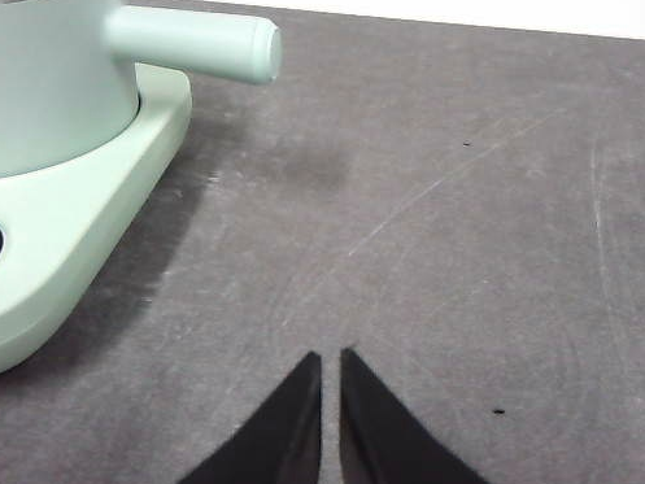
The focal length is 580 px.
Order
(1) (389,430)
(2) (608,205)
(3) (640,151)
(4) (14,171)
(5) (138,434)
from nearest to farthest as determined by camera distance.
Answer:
1. (1) (389,430)
2. (5) (138,434)
3. (4) (14,171)
4. (2) (608,205)
5. (3) (640,151)

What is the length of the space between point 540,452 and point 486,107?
0.33 m

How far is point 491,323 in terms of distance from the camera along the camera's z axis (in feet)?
0.98

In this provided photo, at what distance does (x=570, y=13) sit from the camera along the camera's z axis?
65.7 centimetres

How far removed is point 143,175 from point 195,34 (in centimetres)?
7.8

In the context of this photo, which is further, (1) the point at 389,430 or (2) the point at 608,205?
(2) the point at 608,205

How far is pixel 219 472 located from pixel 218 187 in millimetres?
317

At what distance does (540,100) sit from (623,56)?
0.581 feet

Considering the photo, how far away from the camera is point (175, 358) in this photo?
272 millimetres

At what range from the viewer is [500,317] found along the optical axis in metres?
0.30

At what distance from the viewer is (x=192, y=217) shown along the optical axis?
35.6 cm

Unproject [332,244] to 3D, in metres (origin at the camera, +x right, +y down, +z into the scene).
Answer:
(0.006, 0.002, 0.343)

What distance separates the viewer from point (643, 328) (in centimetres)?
30.3

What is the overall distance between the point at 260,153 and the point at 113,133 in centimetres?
12.6

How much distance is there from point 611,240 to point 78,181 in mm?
307

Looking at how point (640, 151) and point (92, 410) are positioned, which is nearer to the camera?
point (92, 410)

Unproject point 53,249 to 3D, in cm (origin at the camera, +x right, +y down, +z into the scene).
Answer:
(-11.1, 0.3, 24.3)

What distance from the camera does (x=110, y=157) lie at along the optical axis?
0.30 metres

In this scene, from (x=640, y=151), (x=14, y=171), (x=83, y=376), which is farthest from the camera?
(x=640, y=151)

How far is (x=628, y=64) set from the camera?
60.3 cm

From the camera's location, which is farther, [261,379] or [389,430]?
[261,379]

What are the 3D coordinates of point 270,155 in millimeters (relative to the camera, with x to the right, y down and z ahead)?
(-37, -63, 420)

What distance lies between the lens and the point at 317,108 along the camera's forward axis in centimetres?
48.2
